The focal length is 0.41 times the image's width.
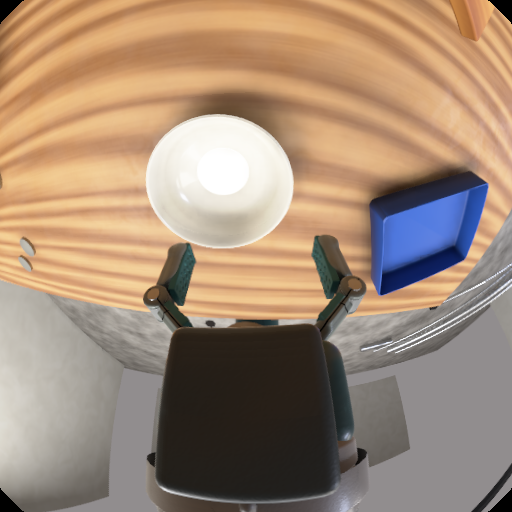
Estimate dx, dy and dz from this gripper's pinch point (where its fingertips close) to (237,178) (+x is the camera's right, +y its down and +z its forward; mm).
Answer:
(-18, -80, 97)

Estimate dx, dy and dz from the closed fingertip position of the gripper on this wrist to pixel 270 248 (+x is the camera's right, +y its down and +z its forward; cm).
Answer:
(2.3, -0.6, 17.9)

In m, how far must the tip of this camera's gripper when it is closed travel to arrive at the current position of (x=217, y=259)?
0.200

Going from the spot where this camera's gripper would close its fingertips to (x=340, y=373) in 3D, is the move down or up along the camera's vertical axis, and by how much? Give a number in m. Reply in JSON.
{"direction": "down", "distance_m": 0.038}

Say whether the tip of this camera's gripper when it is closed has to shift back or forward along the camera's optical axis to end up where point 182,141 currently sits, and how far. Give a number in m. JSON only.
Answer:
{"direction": "forward", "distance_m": 0.049}

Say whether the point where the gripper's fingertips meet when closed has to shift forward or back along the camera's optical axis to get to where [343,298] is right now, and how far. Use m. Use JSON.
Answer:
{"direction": "back", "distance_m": 0.038}

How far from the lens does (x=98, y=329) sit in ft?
7.524

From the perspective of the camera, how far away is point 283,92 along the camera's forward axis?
15.8 centimetres

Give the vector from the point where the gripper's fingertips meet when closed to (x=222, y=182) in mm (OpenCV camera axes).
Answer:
(-35, -77, 100)

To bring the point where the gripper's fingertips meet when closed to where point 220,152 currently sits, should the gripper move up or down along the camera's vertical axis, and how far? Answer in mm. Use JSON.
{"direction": "up", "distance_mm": 102}

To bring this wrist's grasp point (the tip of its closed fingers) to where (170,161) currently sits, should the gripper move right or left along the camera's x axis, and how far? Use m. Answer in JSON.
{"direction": "left", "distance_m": 0.083}

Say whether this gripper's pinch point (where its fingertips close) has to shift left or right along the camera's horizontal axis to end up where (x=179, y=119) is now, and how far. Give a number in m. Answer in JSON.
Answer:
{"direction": "left", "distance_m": 0.077}

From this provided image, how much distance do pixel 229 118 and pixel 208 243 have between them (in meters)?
0.129

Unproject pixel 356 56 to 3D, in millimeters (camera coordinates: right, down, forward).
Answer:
(100, -199, 122)

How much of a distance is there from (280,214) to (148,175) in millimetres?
129

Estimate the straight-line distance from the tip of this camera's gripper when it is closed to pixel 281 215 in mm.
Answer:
87

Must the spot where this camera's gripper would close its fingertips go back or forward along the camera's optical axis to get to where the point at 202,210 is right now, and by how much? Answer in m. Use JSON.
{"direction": "forward", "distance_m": 0.111}

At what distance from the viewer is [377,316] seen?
2053 mm

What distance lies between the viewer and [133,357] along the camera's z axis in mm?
3052

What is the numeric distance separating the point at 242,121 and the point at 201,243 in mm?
130
